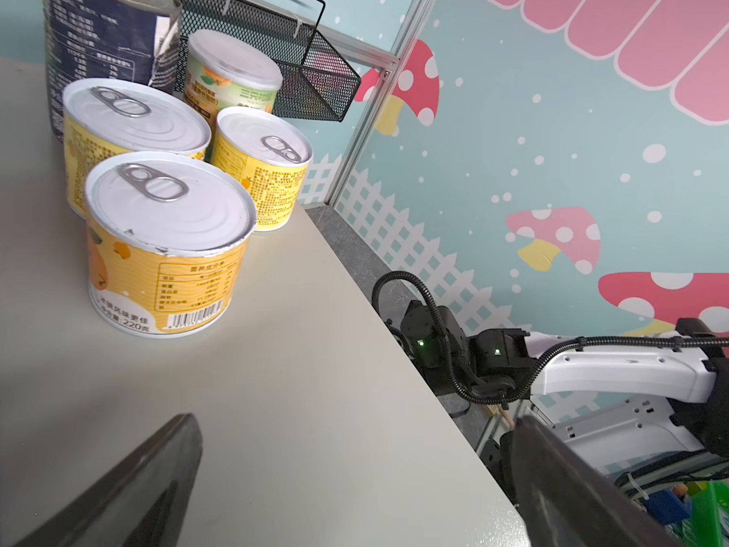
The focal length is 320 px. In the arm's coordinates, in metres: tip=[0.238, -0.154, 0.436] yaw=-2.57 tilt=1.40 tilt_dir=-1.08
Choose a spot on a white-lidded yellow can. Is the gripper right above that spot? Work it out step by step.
White-lidded yellow can: at (121, 117)
Going straight down, the gripper lands at: (274, 521)
Offset right in the image ≈ -0.139 m
Offset up in the image ≈ 0.149 m
Image right, in the arm's axes = (cos(yaw), sin(yaw)) = (cos(-2.57), sin(-2.57)) = (-0.841, -0.541)
Image up, in the arm's axes = (-sin(yaw), cos(yaw)) = (0.541, -0.841)
Move = offset right · image right + offset up · image up = -0.139 · (-0.841, -0.541) + 0.149 · (0.541, -0.841) = (0.198, -0.050) m
Target = tip + move = (0.238, -0.154) + (0.198, -0.050) = (0.436, -0.204) m
Length of the move = √(0.198² + (-0.050)²) = 0.204 m
Lined up (within 0.02 m)? 0.204 ≥ 0.02, so no
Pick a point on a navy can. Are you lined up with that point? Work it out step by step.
Navy can: at (111, 20)
Going straight down, the gripper lands at: (274, 521)
Offset right in the image ≈ -0.162 m
Offset up in the image ≈ 0.183 m
Image right, in the arm's axes = (cos(yaw), sin(yaw)) = (cos(-2.57), sin(-2.57)) = (-0.841, -0.541)
Image up, in the arm's axes = (-sin(yaw), cos(yaw)) = (0.541, -0.841)
Move = offset right · image right + offset up · image up = -0.162 · (-0.841, -0.541) + 0.183 · (0.541, -0.841) = (0.235, -0.066) m
Target = tip + move = (0.238, -0.154) + (0.235, -0.066) = (0.473, -0.220) m
Length of the move = √(0.235² + (-0.066)²) = 0.244 m
Lined up (within 0.02 m)? 0.244 ≥ 0.02, so no
